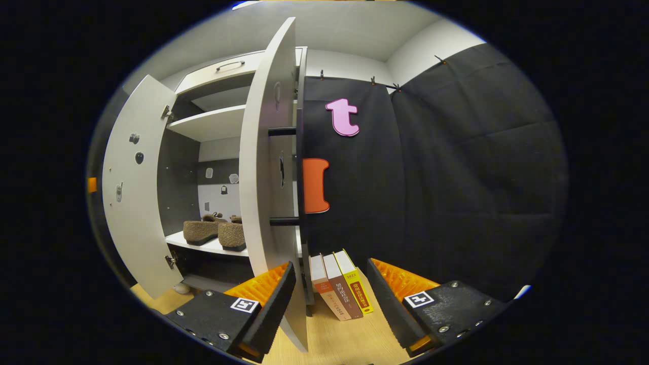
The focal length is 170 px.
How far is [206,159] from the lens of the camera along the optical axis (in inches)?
23.90

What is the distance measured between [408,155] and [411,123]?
0.784ft

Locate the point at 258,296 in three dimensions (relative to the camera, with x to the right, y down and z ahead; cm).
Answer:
(-4.8, 8.9, 8.3)

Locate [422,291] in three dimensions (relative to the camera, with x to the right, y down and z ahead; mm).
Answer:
(67, 82, 74)

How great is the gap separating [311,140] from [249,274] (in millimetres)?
799

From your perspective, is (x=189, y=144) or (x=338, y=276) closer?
(x=338, y=276)

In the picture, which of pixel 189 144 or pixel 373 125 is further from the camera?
pixel 373 125

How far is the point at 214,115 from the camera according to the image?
394 millimetres

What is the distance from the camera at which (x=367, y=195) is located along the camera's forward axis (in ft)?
2.80

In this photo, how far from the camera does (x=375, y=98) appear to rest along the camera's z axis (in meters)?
0.95

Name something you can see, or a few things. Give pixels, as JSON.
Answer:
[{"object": "wooden tabletop", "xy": [355, 339]}]

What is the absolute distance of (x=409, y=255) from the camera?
79.9 cm

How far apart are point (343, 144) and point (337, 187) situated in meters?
0.27

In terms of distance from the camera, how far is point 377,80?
1.05 meters

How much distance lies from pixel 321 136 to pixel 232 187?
1.804 ft

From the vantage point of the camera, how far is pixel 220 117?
41.7 cm

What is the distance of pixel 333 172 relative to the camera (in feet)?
2.79

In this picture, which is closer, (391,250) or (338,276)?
(338,276)
